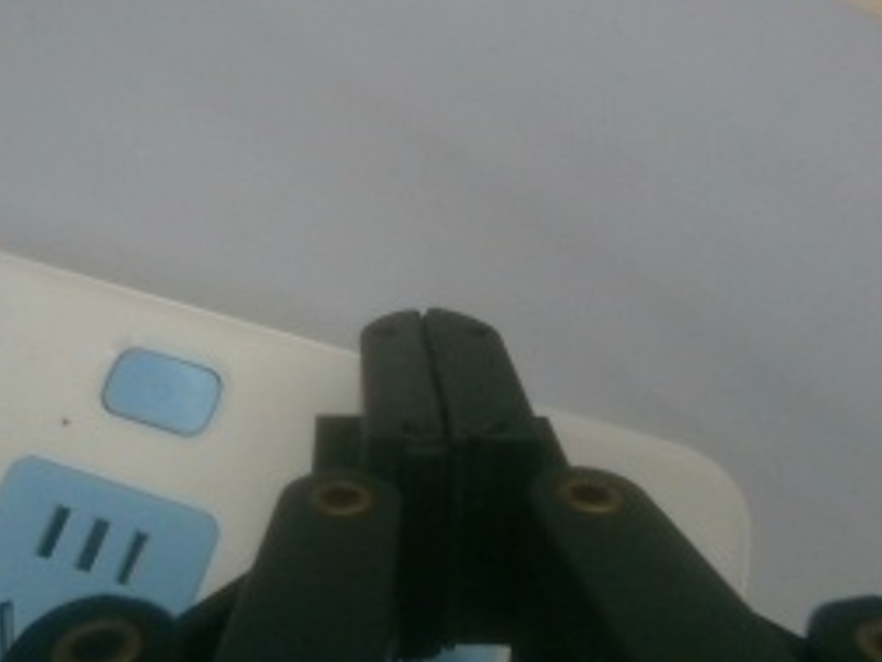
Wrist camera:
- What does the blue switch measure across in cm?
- 1.1 cm
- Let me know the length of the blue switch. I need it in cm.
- 1.8 cm
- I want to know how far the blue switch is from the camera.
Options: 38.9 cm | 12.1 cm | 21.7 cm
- 12.1 cm
